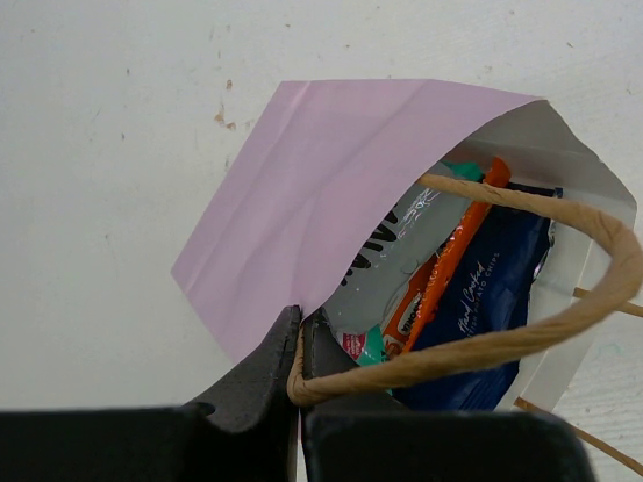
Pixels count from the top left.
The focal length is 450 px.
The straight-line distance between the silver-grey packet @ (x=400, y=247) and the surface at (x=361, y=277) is two centimetres.
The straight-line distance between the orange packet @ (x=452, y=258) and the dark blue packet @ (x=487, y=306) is three centimetres.
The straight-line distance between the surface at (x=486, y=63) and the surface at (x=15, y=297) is forty-four centimetres.
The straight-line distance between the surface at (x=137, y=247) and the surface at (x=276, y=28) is twenty-two centimetres.
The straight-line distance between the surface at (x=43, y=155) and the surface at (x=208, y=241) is twenty-one centimetres.
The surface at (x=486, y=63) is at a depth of thirty-four centimetres.
